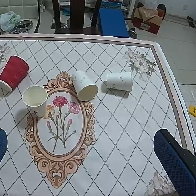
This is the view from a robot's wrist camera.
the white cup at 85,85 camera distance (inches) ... 21.1
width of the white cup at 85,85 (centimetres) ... 6.1
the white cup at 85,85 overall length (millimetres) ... 100
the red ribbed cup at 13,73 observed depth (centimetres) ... 55.9
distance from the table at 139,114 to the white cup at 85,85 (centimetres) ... 20.4
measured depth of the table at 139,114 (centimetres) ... 55.2
